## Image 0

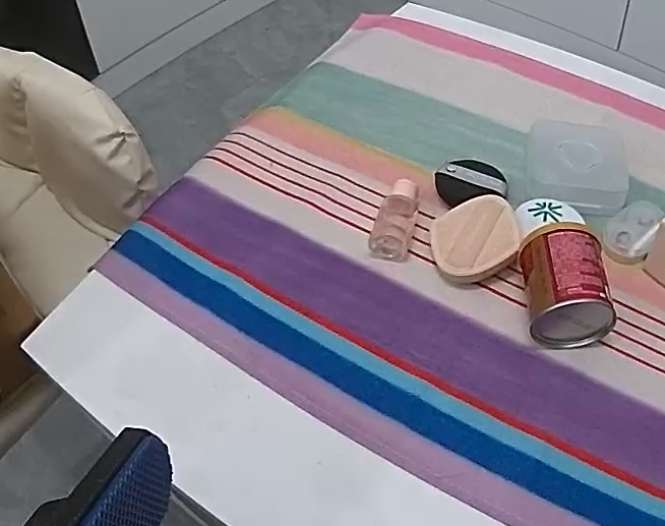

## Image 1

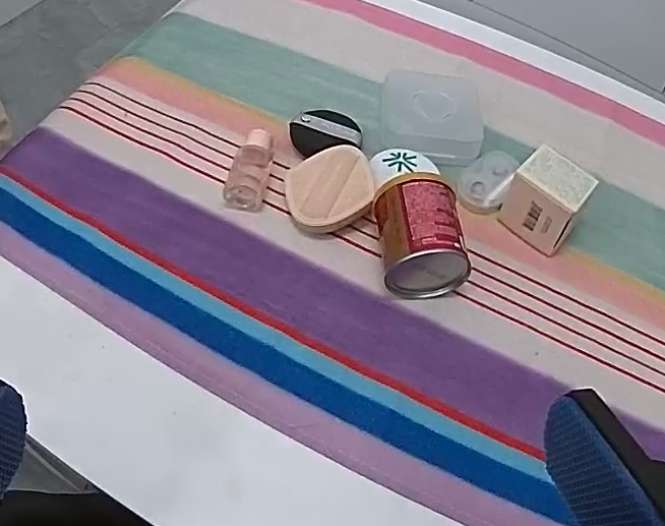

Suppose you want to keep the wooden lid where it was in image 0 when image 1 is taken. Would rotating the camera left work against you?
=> no
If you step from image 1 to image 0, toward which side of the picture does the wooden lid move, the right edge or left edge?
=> right edge
